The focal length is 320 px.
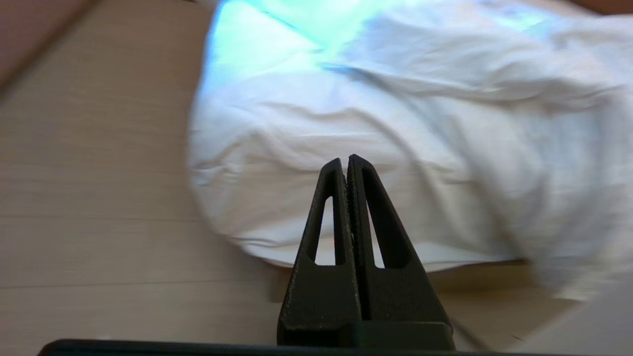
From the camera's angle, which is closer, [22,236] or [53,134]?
[22,236]

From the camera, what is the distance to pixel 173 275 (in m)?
0.807

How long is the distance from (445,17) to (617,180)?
0.349 m

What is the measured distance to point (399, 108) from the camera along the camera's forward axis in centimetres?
50.8

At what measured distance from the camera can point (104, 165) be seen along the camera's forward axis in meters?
0.993

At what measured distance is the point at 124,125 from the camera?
45.04 inches

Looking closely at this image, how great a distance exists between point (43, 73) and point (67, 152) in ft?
1.595

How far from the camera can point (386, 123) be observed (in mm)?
479

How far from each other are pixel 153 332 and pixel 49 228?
39.7 centimetres

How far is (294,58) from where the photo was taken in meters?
0.543

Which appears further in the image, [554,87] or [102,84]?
[102,84]

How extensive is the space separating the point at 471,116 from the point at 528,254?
0.292 meters

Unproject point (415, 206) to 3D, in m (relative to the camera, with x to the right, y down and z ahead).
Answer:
(0.171, 0.038, 0.559)

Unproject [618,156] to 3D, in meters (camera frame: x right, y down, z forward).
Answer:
(0.431, -0.040, 0.456)

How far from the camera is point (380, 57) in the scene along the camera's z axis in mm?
511

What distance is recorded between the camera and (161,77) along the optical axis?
141.6 cm

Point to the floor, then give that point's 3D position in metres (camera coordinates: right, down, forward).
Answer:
[94,198], at (-0.632, 0.038, 0.905)

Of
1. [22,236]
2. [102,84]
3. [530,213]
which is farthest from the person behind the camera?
[102,84]
